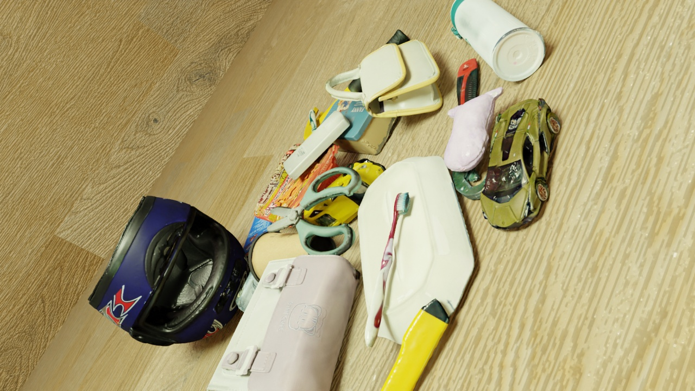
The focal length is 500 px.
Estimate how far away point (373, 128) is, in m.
0.848
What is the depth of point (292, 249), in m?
0.726
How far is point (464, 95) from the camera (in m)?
0.651
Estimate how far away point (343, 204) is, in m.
0.733
